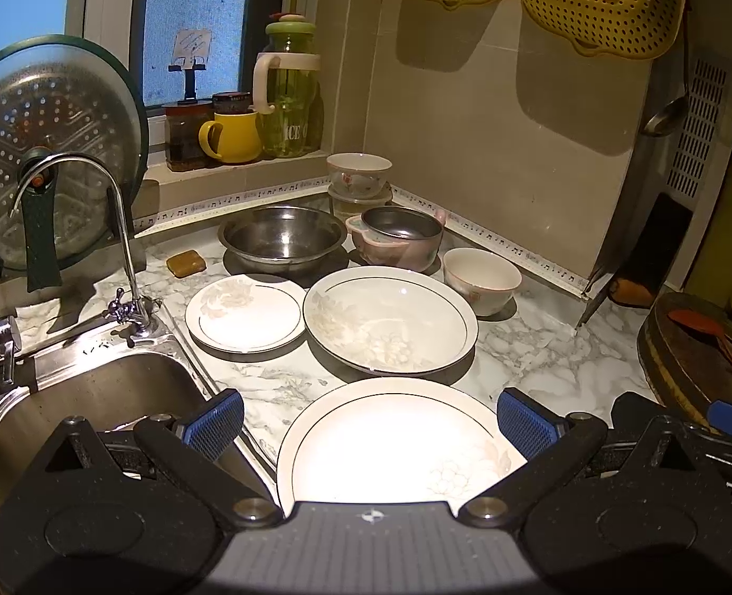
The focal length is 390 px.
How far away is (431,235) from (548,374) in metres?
0.283

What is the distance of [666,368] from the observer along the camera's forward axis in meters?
0.406

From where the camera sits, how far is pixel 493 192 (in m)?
0.578

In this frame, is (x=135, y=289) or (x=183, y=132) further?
(x=183, y=132)

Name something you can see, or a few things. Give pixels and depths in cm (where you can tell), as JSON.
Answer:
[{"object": "large white plate", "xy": [391, 442], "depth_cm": 33.4}, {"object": "deep white dish", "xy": [391, 319], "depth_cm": 49.5}, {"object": "white bowl", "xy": [481, 279]}, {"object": "small plate", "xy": [246, 312], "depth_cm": 48.1}]

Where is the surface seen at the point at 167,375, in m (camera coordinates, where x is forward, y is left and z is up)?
(0.450, 0.253, -0.099)

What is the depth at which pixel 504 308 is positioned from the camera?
0.559 metres

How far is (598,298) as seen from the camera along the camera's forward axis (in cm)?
55.3

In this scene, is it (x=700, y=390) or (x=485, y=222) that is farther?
(x=485, y=222)

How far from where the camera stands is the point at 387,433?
0.339 meters

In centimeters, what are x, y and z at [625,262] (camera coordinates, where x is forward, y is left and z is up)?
(62.4, -48.6, 6.5)

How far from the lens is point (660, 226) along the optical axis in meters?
0.565

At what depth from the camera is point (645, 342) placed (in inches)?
18.96

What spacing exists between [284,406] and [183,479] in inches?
12.41

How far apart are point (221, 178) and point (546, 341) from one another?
550 mm

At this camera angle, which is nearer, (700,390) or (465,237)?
(700,390)

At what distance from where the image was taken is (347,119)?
2.278 feet

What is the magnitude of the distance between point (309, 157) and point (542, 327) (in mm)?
491
